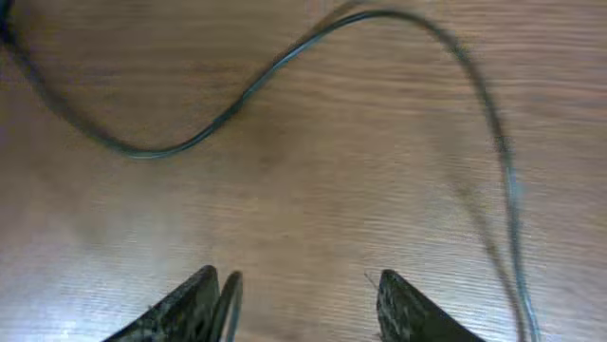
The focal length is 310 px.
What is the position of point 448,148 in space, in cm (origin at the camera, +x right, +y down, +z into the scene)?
(7.6, -1.1, 15.9)

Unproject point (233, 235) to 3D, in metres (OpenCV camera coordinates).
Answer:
(-0.037, 0.036, 0.172)

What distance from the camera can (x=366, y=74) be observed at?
163 mm

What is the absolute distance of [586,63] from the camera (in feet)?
0.49

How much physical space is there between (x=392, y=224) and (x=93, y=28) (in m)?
0.21

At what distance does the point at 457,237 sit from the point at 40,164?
0.801 feet

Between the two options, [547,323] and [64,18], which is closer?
[547,323]

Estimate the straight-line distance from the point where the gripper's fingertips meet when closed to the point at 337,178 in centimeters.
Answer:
7.9

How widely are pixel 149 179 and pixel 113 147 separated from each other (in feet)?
0.10

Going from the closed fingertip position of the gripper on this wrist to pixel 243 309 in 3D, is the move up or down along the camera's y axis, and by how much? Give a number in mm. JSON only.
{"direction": "down", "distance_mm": 43}

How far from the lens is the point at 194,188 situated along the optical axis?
17.4 cm

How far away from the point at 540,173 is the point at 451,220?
0.05 m

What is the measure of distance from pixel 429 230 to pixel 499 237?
0.04 m

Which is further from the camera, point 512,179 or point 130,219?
point 130,219

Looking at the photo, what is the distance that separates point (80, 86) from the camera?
0.599 feet

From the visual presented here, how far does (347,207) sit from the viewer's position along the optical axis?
164 millimetres

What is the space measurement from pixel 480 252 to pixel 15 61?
290mm

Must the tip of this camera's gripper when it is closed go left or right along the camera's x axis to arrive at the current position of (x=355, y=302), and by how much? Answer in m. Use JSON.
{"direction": "right", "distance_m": 0.029}

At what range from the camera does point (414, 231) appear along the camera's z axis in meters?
0.16

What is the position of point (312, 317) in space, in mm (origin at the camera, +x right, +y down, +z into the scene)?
(6, 80, 167)

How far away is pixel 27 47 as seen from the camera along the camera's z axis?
0.613 feet

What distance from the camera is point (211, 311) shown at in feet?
0.29

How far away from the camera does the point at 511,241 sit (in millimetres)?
155

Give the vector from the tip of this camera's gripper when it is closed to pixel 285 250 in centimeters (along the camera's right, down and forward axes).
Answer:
(-0.8, 0.9, 7.4)
